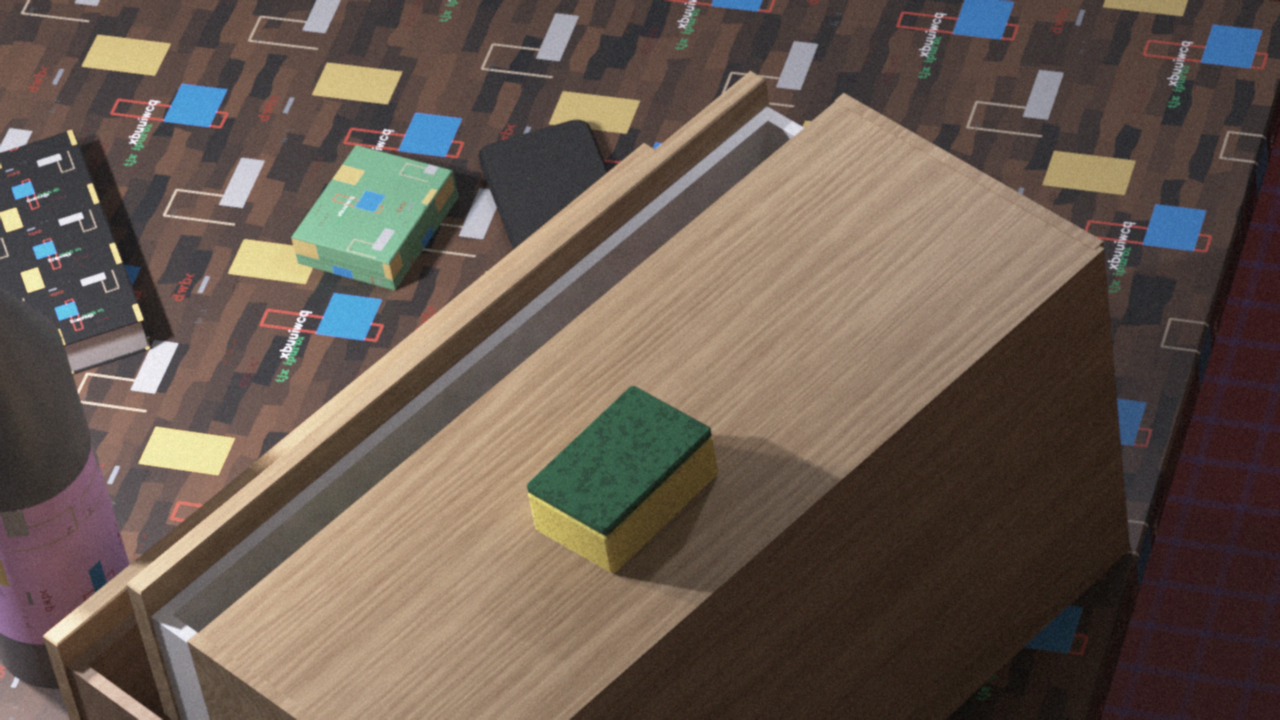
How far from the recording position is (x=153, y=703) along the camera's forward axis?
2996 mm

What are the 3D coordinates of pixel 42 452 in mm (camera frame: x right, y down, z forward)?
(-330, 51, 2919)

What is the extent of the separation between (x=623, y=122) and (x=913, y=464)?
574 mm

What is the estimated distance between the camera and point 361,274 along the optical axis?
3243 millimetres

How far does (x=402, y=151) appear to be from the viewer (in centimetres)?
332.3

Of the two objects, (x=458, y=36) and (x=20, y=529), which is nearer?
(x=20, y=529)

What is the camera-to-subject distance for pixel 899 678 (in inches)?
114.08

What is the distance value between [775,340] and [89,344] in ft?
1.839

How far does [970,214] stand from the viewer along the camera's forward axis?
9.436ft

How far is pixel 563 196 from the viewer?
326.6 cm

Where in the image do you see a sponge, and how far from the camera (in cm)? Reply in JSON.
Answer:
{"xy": [622, 478], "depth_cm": 272.7}

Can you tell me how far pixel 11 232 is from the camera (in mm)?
3279

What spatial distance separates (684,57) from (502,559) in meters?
0.678

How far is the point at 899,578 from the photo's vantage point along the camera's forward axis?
9.342 ft

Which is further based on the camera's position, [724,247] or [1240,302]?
[1240,302]

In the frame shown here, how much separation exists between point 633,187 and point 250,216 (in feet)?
1.429

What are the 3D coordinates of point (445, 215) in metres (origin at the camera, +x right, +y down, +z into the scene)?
(-0.120, -0.090, 3.277)

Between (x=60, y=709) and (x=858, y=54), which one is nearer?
(x=60, y=709)
